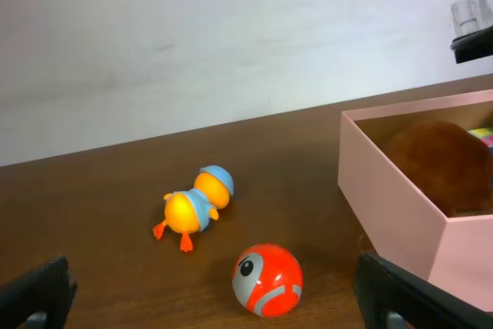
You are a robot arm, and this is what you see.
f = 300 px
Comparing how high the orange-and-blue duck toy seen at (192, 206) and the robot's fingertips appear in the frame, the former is higher.
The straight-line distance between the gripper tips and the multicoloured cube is 0.38m.
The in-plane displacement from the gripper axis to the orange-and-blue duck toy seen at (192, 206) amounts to 0.03m to the left and 0.12m down.
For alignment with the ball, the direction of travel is right.
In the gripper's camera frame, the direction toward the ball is down.
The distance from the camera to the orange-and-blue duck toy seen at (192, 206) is 0.34m.
